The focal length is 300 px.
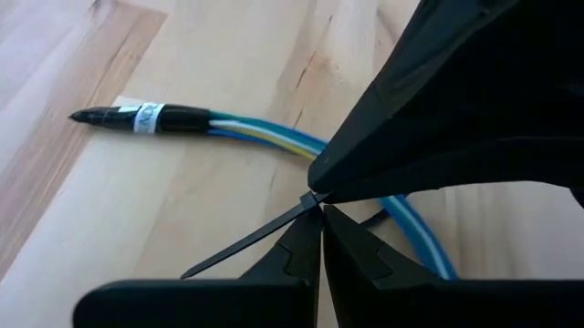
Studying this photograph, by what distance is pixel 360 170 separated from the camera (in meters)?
0.09

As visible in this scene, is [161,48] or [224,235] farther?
[161,48]

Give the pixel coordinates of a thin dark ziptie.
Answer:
[243, 241]

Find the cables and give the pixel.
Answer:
(273, 137)

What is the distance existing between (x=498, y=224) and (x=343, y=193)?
122mm

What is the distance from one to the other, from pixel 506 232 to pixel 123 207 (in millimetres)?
202

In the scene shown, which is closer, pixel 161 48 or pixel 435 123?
pixel 435 123

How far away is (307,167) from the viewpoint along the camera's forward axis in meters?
0.16

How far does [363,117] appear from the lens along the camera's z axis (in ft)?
0.28

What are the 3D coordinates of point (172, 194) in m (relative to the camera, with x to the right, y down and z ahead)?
(-0.061, 0.014, 0.146)

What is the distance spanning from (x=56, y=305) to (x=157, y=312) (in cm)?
12.1

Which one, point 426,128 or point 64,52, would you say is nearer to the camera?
point 426,128

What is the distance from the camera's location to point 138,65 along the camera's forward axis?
7.01 inches

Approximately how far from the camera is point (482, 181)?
8.2 centimetres

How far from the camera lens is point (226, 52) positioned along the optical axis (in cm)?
19.3

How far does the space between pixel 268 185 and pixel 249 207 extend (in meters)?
0.02

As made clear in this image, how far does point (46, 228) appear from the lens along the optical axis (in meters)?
0.13

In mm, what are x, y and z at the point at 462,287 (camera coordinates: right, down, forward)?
(20, 14, 35)

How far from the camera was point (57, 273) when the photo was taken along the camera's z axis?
0.403 feet
